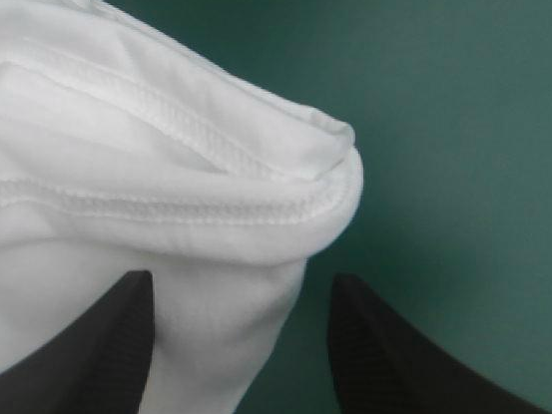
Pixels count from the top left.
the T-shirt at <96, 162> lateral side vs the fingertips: Left
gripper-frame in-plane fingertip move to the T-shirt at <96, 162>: Left: 3.7 centimeters, up: 3.3 centimeters
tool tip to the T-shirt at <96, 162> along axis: 1.6 centimeters
